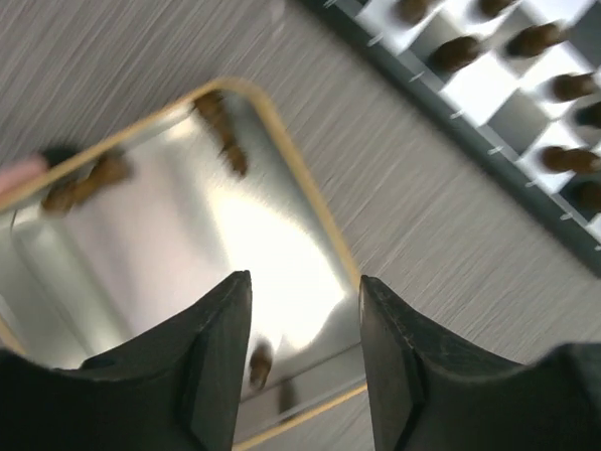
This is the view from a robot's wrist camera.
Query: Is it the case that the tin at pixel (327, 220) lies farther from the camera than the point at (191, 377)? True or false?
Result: true
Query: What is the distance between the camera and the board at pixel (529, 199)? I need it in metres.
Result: 0.263 metres
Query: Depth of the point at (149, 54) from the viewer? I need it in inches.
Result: 10.2 inches
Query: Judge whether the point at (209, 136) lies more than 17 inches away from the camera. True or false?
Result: false
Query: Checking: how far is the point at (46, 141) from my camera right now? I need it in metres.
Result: 0.269 metres
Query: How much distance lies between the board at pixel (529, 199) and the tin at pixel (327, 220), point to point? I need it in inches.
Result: 4.9 inches
